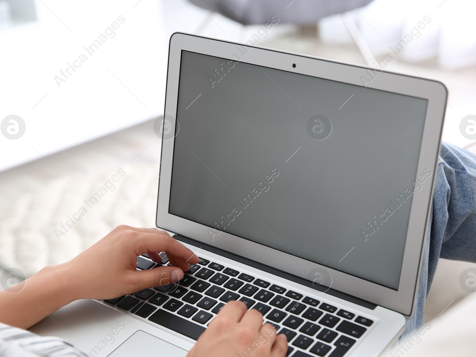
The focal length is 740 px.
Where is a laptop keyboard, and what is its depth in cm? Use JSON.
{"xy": [271, 299], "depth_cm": 73.8}
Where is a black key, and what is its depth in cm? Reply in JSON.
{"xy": [177, 324], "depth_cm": 71.5}
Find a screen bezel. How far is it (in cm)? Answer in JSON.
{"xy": [332, 74], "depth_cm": 71.1}
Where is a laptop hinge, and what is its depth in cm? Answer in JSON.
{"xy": [276, 272], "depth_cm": 77.6}
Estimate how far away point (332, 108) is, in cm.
71.7
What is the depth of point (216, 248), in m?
0.817
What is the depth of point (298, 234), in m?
0.762
